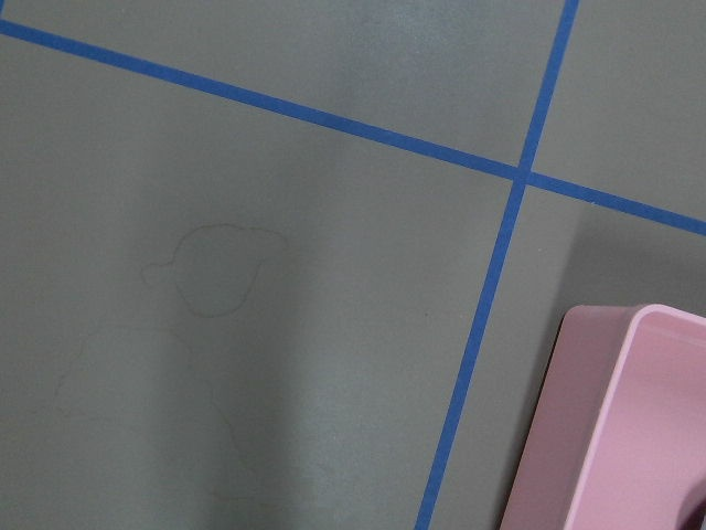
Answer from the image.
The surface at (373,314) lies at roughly 0.38 m from the camera.
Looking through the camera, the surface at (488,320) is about 0.38 m away.
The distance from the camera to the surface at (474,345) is 0.38 m.
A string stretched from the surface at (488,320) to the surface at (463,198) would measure 0.09 m.
